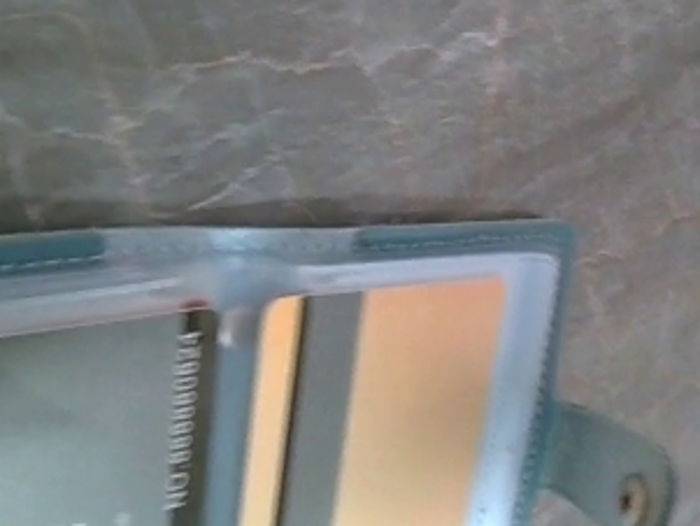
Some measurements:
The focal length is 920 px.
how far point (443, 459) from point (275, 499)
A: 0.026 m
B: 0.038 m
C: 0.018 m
B: 0.038 m
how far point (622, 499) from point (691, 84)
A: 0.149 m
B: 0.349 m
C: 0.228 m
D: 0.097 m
D: 0.097 m
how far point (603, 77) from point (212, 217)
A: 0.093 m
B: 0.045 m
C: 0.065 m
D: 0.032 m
A: 0.093 m
